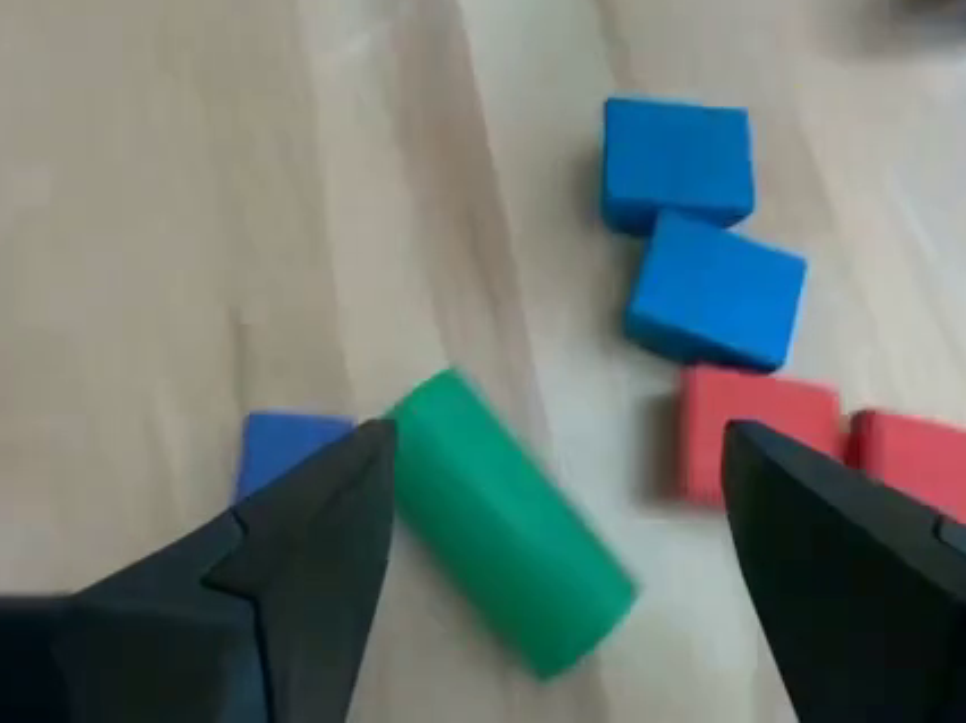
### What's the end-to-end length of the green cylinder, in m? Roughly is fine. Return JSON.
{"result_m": 0.06}

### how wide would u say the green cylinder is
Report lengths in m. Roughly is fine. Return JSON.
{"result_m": 0.03}

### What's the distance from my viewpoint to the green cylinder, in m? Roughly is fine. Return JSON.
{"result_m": 0.15}

